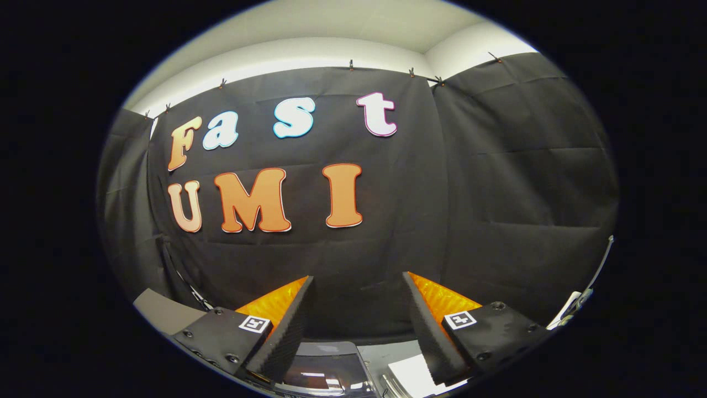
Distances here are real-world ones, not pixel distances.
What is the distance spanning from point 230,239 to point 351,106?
39.04 inches

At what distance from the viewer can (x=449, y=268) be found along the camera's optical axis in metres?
0.879

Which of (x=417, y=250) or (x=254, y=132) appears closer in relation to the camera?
(x=254, y=132)

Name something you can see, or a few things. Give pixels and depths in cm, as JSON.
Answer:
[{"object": "black cloth wall", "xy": [497, 193], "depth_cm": 66.1}]

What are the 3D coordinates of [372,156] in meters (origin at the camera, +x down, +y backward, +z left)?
(-0.273, -0.834, -0.070)

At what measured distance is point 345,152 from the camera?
80.8 cm

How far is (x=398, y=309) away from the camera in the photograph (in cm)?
94.3

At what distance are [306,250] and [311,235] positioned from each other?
0.086m

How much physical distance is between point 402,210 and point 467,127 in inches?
25.61

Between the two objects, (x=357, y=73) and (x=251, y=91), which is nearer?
(x=251, y=91)

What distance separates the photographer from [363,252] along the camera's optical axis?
86.4cm

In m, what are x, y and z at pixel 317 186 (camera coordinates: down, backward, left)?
(-0.104, -0.797, 0.180)

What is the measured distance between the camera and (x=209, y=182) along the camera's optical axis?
2.237 feet

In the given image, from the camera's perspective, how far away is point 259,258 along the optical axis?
0.784m

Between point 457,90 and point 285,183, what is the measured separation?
1.170m

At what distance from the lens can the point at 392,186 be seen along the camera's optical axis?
86.2cm

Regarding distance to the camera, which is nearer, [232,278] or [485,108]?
[485,108]

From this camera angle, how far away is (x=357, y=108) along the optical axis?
31.31 inches
